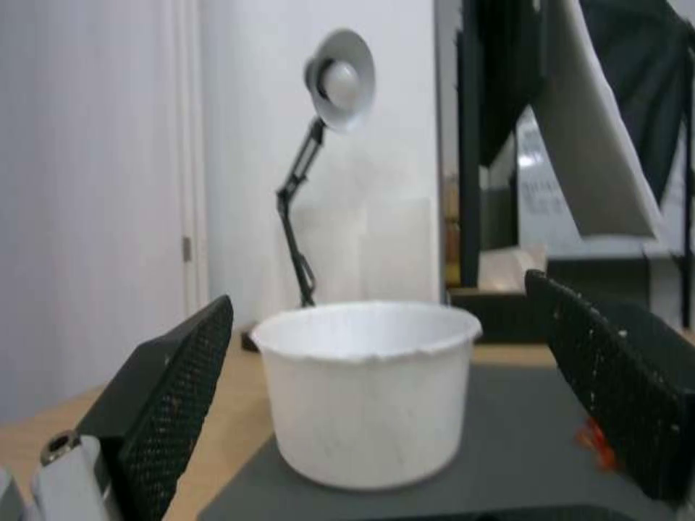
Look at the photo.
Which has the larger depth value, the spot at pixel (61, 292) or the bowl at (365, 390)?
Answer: spot at pixel (61, 292)
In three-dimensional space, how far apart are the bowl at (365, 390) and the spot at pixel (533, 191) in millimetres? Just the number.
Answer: 2358
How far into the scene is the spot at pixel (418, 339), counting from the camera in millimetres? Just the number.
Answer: 464
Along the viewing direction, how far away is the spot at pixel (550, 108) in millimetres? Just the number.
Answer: 1039
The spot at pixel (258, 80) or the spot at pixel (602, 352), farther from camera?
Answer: spot at pixel (258, 80)
